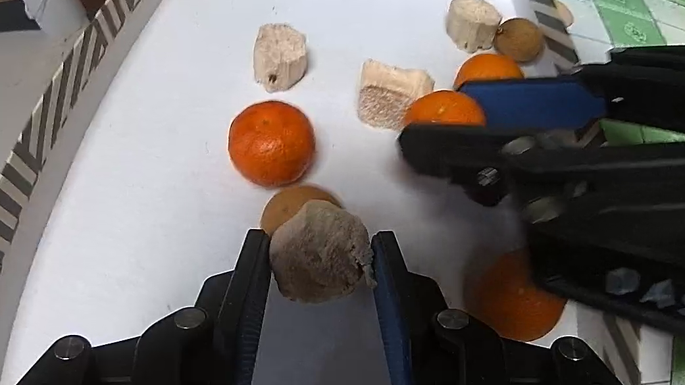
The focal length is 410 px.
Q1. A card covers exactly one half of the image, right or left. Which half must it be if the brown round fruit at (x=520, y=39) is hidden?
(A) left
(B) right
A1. B

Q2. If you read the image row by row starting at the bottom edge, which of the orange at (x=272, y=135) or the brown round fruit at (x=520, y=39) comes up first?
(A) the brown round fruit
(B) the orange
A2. B

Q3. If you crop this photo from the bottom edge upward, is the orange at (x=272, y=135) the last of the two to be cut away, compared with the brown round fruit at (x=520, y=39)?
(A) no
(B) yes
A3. A

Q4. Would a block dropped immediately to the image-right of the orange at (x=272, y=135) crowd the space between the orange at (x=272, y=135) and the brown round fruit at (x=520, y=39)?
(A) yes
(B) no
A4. A

